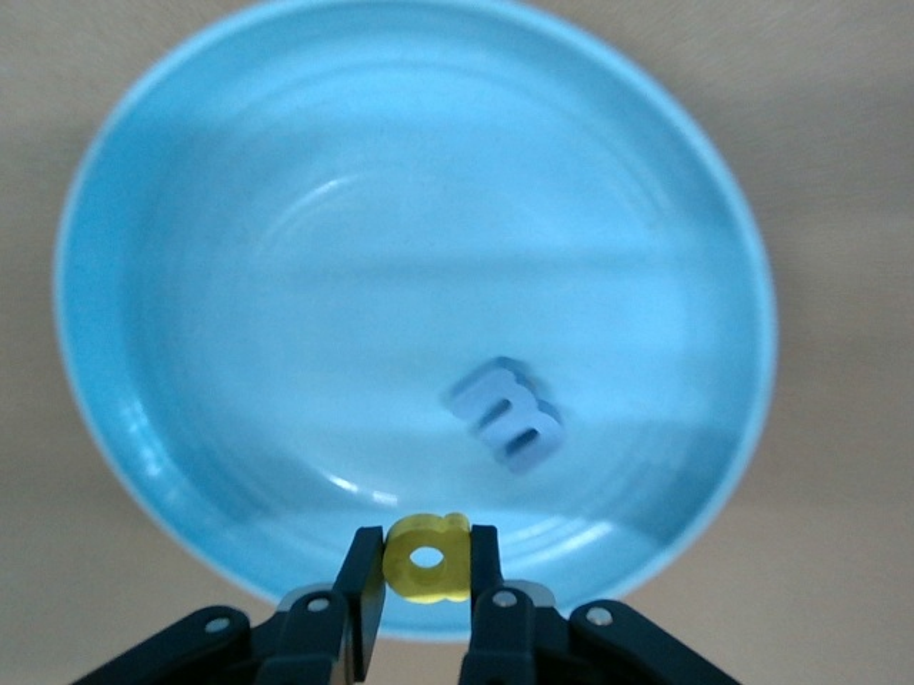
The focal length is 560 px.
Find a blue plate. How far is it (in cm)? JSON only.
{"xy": [353, 203], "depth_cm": 15.5}
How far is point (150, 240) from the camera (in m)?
0.155
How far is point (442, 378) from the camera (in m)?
0.176
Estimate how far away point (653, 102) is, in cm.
12.3
